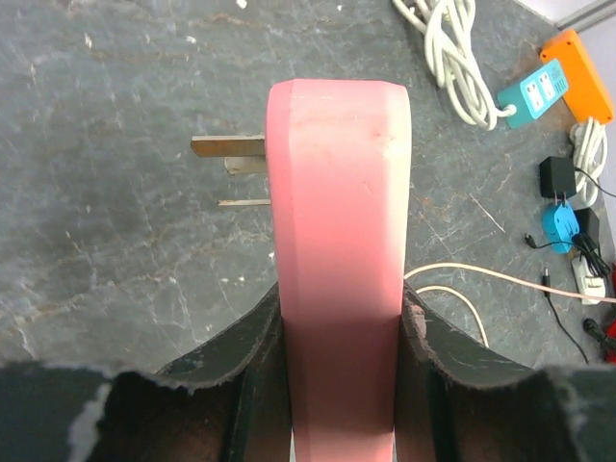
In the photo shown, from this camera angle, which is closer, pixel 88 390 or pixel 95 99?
pixel 88 390

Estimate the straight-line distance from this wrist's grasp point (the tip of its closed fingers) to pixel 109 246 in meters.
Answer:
0.136

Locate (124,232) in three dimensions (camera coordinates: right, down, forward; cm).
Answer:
(-9.5, 0.1, 22.7)

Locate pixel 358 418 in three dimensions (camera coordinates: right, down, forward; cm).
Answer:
(1.4, 5.2, 11.3)

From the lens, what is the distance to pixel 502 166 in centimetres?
46.8

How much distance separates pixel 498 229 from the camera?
43.5cm

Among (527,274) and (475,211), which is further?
(527,274)

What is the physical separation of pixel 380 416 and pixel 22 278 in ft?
0.571

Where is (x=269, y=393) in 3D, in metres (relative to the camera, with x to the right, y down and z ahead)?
(-0.007, 0.033, 0.084)

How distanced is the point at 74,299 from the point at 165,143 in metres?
0.096

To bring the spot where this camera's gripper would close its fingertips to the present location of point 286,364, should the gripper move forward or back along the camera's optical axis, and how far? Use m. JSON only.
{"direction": "back", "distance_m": 0.043}

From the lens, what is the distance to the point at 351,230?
0.091 m

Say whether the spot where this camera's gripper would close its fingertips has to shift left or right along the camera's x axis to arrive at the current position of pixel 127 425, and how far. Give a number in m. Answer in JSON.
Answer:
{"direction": "left", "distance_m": 0.029}

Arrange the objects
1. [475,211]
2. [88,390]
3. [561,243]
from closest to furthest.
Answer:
[88,390] → [475,211] → [561,243]

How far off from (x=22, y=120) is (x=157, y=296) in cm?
10.5

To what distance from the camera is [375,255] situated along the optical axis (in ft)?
0.306

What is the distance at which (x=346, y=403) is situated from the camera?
0.365 ft

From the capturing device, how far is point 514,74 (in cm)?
53.1

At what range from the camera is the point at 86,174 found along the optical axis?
8.75 inches

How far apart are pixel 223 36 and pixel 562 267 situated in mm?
482

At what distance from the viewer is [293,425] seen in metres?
0.117

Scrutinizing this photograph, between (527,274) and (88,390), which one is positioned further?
(527,274)

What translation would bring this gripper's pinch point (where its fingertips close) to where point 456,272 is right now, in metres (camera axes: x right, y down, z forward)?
(0.127, 0.020, 0.231)

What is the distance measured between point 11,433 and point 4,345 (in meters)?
0.195

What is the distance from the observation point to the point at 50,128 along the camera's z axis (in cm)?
21.7

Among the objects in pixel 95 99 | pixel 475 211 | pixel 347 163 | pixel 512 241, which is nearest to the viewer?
pixel 347 163

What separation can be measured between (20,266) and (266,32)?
0.215m
